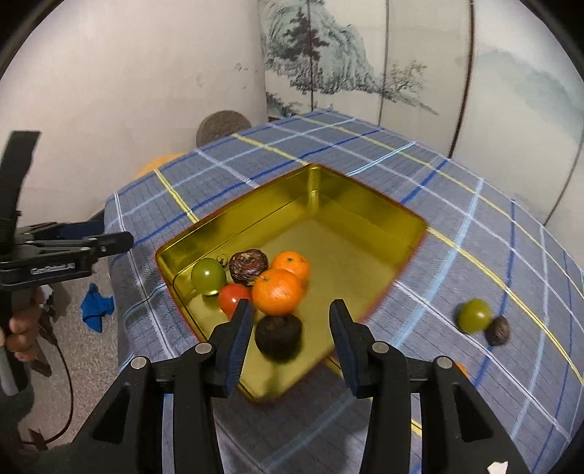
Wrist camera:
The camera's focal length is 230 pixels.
- distance from the surface at (105, 292) to the surface at (277, 167)?
A. 705 mm B. 1207 mm
- B
- distance from the surface at (285, 287) to the surface at (343, 80)?
A. 1310 mm B. 2670 mm
- A
- distance from the surface at (328, 219) to the surface at (101, 193)?
A. 777 mm B. 1688 mm
- B
- How much distance separates the camera from the surface at (277, 167)?
A. 383 mm B. 642 mm
- A
- Camera distance of the surface at (105, 292)?
A. 918 mm B. 593 mm
- A
- How far does the surface at (285, 287) lie from the point of view of this shot?
A. 168 mm B. 81 mm C. 116 mm
- A
